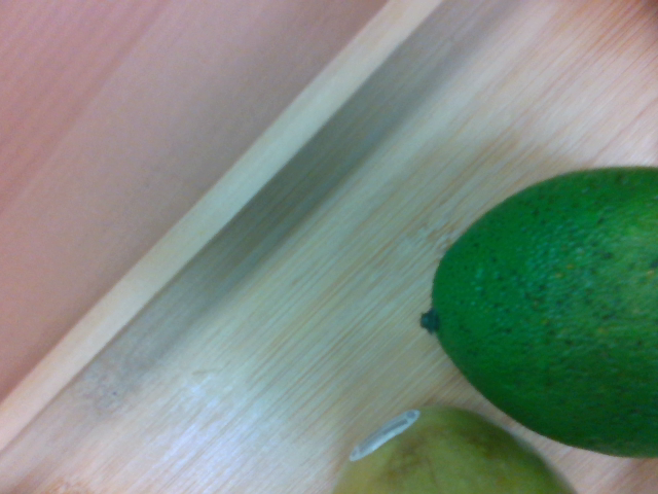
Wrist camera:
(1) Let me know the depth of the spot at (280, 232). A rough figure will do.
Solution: about 16 cm
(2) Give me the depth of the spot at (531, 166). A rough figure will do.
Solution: about 15 cm
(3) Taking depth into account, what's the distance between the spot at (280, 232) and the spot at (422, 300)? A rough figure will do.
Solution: about 4 cm
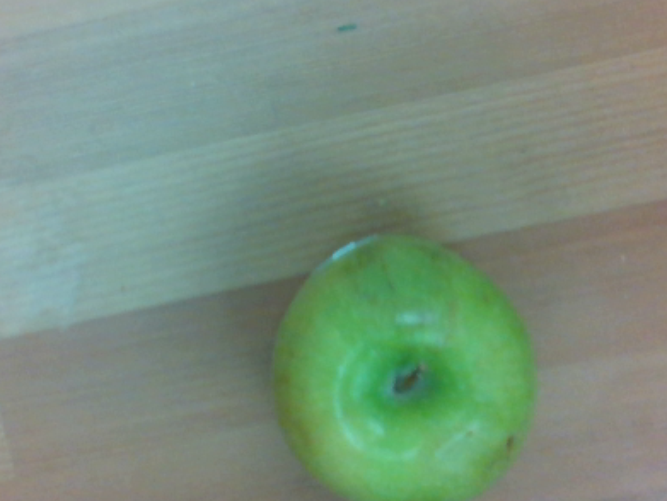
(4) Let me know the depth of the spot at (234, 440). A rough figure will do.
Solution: about 31 cm
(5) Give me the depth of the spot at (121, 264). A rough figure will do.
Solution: about 30 cm
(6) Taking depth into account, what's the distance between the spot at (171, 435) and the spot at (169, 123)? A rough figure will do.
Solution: about 9 cm
